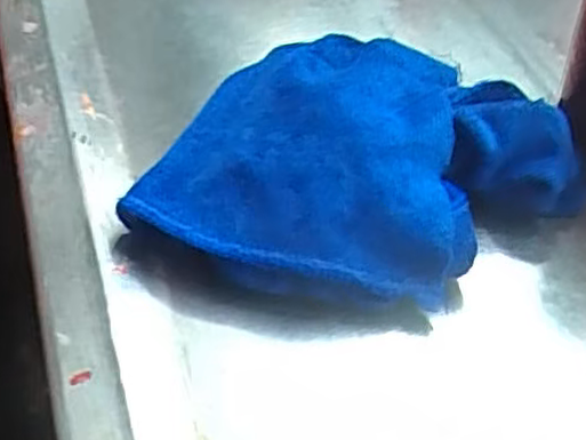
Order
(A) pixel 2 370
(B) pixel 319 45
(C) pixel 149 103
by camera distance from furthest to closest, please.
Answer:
1. (A) pixel 2 370
2. (C) pixel 149 103
3. (B) pixel 319 45

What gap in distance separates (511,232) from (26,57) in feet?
0.751

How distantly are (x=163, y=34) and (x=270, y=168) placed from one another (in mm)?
131

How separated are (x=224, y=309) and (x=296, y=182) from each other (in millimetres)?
55

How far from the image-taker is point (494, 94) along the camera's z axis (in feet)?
0.968

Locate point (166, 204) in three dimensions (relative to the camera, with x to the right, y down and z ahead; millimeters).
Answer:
(-47, -6, 299)

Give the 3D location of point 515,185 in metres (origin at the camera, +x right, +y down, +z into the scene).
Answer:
(0.083, -0.013, 0.293)

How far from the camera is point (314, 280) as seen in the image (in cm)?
27.6

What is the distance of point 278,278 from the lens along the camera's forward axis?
280 mm

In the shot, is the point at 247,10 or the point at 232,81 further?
the point at 247,10

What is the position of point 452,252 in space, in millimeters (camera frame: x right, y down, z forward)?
(55, 11, 270)

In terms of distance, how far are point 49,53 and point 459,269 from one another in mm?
213

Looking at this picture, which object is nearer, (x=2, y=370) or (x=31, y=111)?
(x=31, y=111)

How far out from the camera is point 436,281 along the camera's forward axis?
0.901 ft

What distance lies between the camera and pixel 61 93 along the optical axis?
35.5cm

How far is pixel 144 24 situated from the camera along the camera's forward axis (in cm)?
39.1

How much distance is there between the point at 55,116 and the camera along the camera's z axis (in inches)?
13.61

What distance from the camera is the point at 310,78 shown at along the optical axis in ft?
0.995

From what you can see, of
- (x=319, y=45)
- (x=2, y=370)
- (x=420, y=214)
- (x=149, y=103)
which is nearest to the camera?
(x=420, y=214)

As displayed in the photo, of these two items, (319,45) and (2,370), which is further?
(2,370)

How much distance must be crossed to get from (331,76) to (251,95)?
3.7 centimetres

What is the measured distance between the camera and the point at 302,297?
283 mm

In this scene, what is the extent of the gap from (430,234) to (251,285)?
0.216 feet
